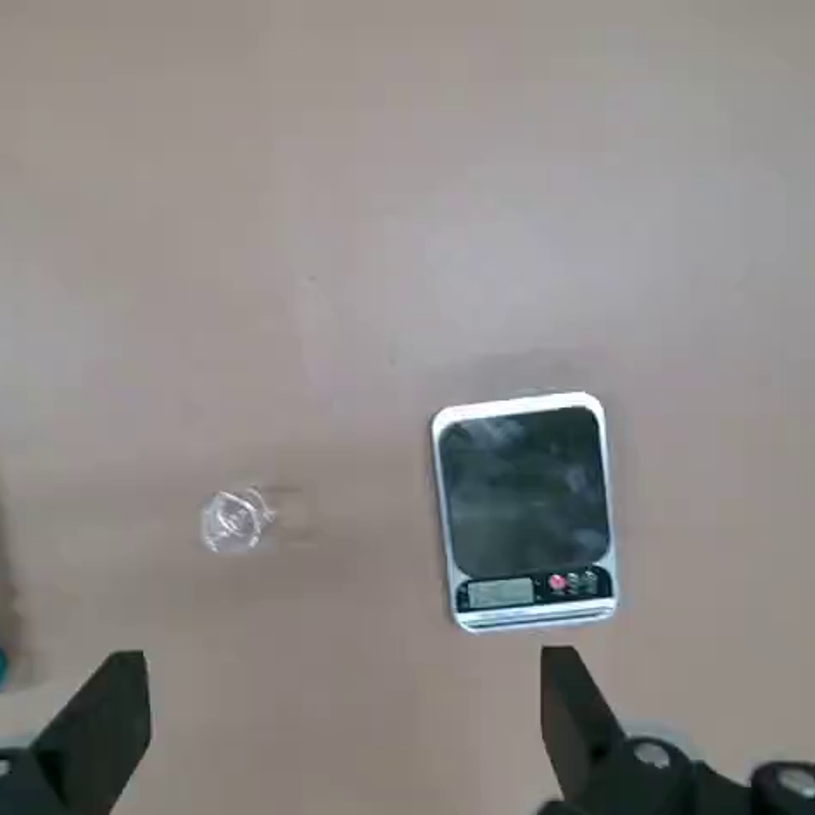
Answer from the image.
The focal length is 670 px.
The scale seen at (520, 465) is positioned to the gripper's right.
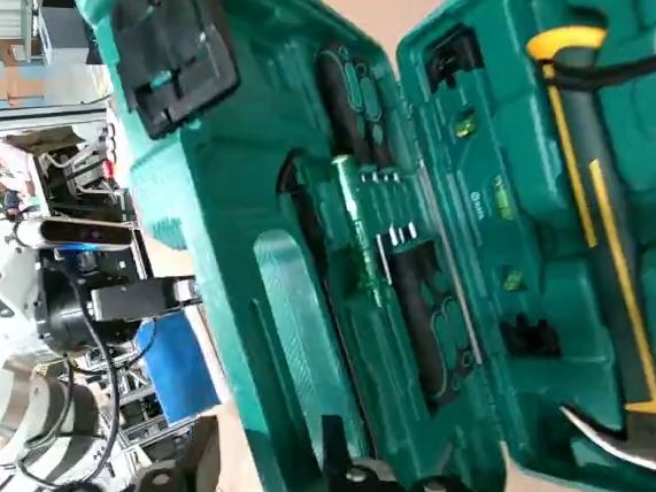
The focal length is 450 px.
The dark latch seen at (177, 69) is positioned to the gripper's left.
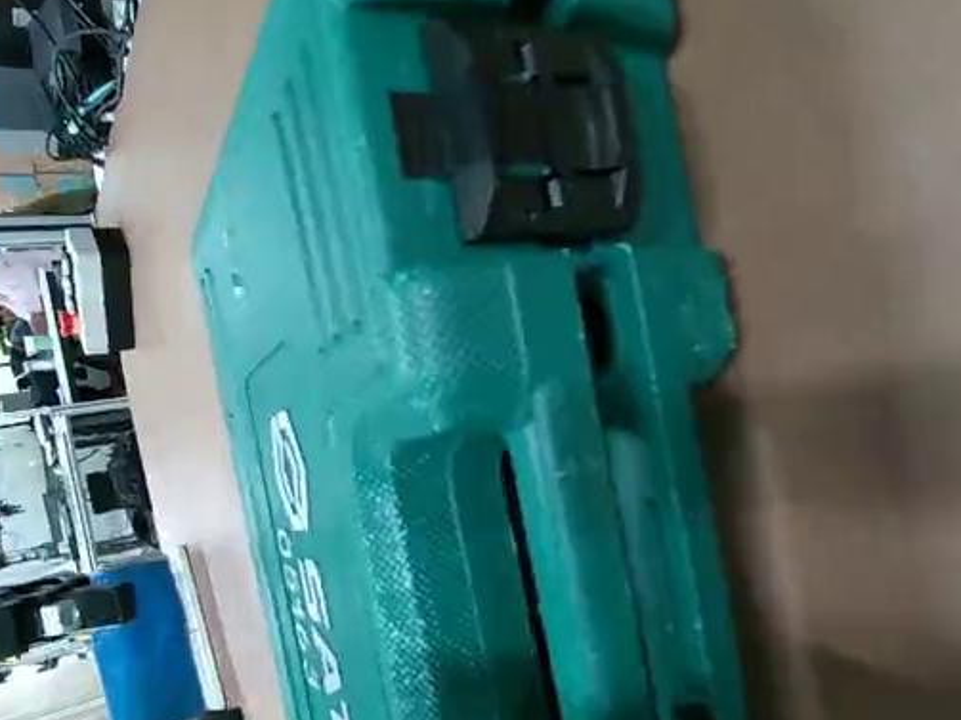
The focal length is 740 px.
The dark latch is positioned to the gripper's right.
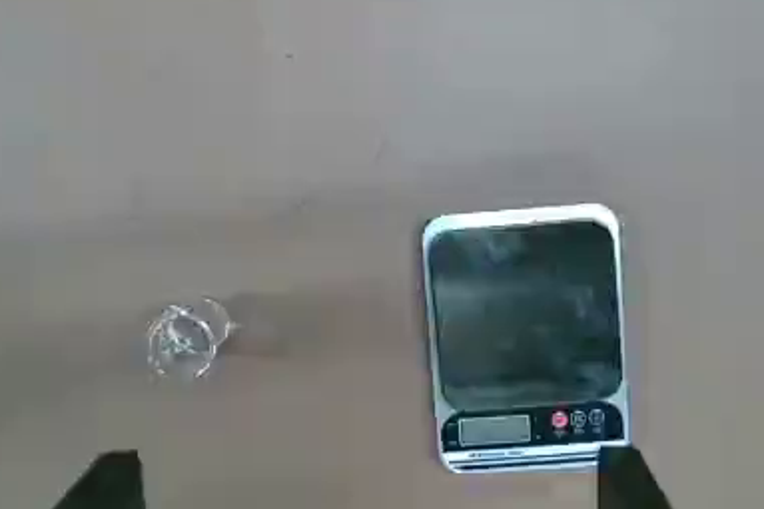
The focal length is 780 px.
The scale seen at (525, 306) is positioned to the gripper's right.
